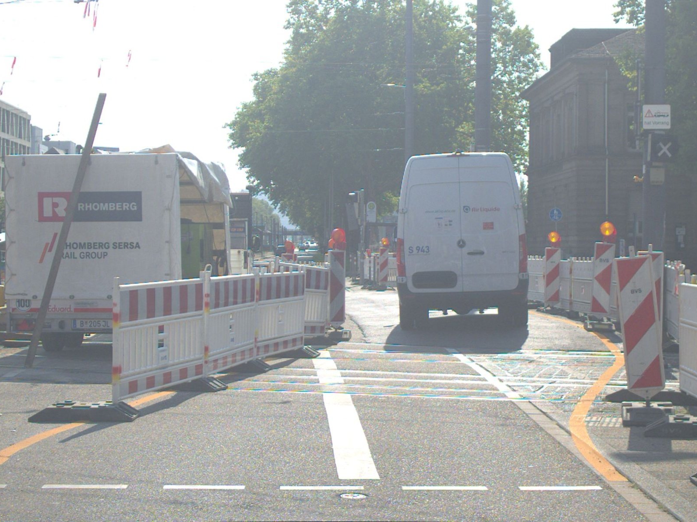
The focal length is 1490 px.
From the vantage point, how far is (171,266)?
1743cm

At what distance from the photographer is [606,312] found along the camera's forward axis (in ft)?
72.4

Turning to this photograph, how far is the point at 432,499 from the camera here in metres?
8.50

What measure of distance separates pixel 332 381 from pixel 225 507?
693 centimetres

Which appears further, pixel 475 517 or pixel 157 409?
pixel 157 409

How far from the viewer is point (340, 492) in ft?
28.5

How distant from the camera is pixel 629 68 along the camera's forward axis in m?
68.1

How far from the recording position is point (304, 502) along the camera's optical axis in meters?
8.52

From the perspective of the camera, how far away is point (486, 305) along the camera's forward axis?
2286 cm

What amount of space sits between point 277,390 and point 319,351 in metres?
3.88

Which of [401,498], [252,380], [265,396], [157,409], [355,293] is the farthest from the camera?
[355,293]

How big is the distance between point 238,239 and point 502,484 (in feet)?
40.3

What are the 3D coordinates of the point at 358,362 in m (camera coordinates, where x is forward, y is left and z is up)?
(17.50, -0.12, -1.18)

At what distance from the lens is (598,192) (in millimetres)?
68203

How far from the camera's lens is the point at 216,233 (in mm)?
20225

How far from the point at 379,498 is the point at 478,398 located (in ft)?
16.3

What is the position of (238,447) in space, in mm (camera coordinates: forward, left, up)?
(10506, 772, -1307)

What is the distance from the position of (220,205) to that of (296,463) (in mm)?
11500

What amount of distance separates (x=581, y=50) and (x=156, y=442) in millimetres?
65427

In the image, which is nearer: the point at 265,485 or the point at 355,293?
the point at 265,485

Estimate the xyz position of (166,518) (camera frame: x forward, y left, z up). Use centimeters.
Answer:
(786, 96, -135)

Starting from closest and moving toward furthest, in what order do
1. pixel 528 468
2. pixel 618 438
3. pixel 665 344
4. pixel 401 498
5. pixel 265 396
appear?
pixel 401 498 → pixel 528 468 → pixel 618 438 → pixel 665 344 → pixel 265 396

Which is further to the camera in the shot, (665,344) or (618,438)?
(665,344)
